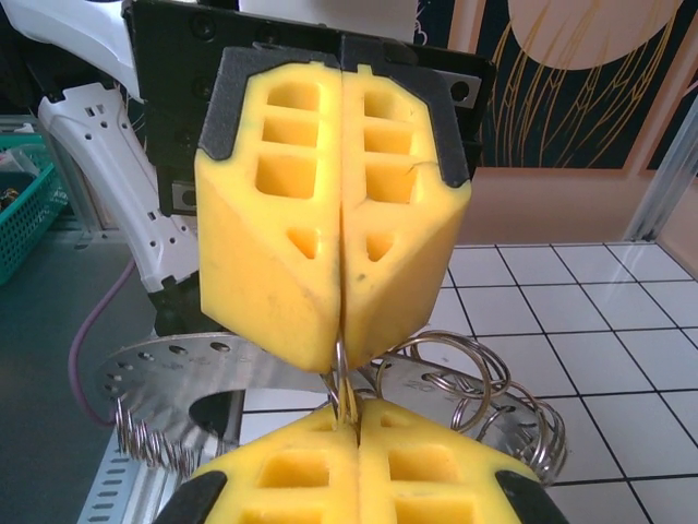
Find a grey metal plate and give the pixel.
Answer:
[165,377]

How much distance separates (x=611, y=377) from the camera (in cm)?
53.8

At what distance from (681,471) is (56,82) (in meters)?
0.706

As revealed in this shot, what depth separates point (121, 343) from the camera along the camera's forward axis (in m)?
0.554

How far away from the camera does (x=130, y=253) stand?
0.698 metres

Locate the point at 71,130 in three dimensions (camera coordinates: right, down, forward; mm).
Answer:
(-241, -118, 371)

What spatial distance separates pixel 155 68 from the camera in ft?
0.367

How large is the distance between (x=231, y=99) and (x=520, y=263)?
703 mm

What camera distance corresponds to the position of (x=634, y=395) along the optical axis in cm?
51.8

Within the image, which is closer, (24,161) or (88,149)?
(88,149)

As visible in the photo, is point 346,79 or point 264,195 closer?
point 264,195

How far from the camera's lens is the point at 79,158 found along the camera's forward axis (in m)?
0.388

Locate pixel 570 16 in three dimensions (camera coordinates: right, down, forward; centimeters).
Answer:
(31.7, -35.6, 60.8)

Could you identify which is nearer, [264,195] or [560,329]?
[264,195]

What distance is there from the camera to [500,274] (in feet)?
2.264

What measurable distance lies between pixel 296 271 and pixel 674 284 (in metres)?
0.817

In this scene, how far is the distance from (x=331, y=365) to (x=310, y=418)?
0.018 m

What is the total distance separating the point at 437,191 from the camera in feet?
0.260
